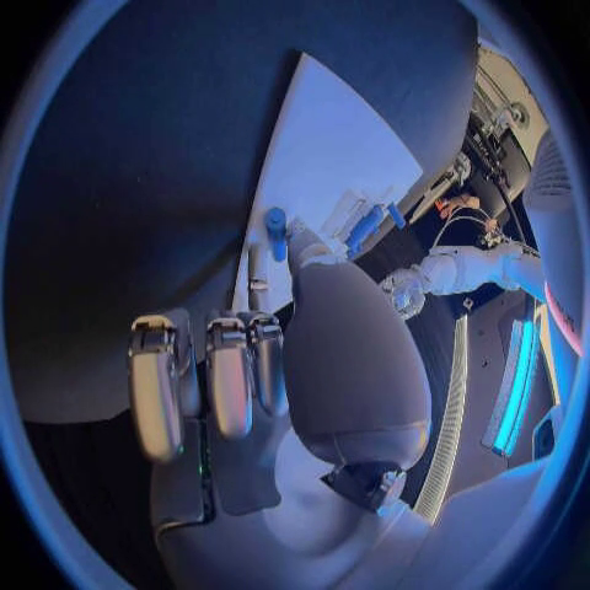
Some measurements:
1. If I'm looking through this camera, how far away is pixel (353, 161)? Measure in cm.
Roughly 11.9cm.
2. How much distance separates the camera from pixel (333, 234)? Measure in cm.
Approximately 19.0cm.
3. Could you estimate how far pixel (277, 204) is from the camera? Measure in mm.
The camera is 113mm from pixel (277, 204).
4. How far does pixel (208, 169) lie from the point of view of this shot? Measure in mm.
The depth is 63mm.
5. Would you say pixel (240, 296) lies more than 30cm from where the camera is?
no
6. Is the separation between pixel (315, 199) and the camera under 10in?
yes
